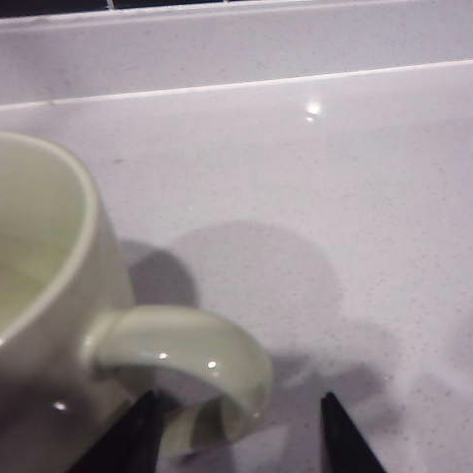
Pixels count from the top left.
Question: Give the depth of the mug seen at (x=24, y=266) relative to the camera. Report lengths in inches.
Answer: about 5.9 inches

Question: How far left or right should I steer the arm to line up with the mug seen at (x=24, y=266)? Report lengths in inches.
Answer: left 3.1 inches

